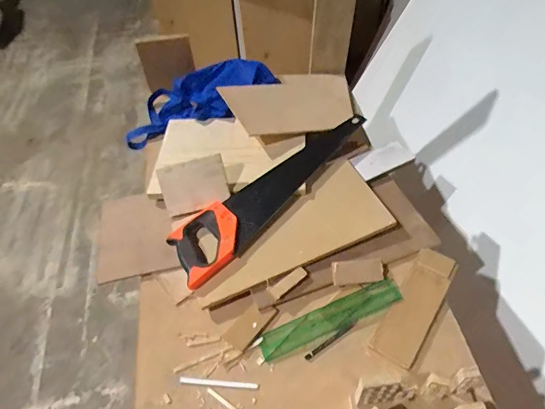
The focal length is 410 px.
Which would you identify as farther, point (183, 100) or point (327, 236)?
point (183, 100)

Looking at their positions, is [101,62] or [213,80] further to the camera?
[101,62]

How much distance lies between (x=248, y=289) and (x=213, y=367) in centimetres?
14.0

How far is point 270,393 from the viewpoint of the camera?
2.081 ft

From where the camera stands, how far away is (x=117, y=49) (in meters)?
2.530

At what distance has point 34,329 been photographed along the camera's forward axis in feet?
5.547

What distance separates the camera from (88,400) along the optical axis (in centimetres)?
147.9

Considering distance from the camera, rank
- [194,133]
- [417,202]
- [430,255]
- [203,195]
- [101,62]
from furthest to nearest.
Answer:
[101,62], [417,202], [194,133], [203,195], [430,255]

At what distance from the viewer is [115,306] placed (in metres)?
1.716

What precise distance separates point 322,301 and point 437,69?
0.970 metres

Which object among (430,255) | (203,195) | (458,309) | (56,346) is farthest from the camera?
(56,346)

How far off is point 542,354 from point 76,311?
1641 mm

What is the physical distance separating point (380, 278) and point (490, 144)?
0.618 metres

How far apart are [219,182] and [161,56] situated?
41.6 centimetres

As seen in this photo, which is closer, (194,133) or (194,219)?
(194,219)

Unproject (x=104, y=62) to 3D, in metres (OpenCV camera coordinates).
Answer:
(-1.010, -0.860, 2.539)

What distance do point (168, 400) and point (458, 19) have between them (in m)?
1.292

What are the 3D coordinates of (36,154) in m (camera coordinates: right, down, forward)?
(-1.273, -0.271, 2.299)

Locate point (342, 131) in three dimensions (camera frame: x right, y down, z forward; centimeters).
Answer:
(16.2, -16.8, 92.8)

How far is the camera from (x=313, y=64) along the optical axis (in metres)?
1.114

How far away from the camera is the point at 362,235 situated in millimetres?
763

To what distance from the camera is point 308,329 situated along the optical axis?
2.278 feet

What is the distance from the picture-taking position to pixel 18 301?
176.9 centimetres
